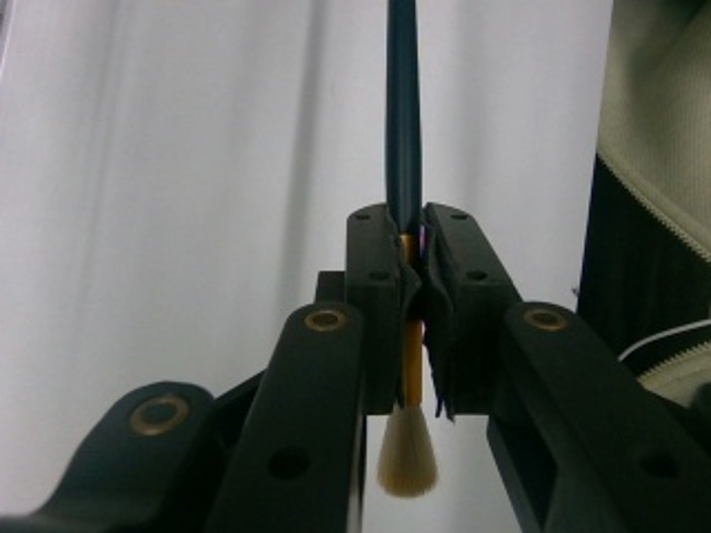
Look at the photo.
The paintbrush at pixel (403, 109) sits 9.6 cm from the camera.
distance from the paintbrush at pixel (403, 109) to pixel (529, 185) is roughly 11.9 cm
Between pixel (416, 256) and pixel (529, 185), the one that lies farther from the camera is pixel (529, 185).
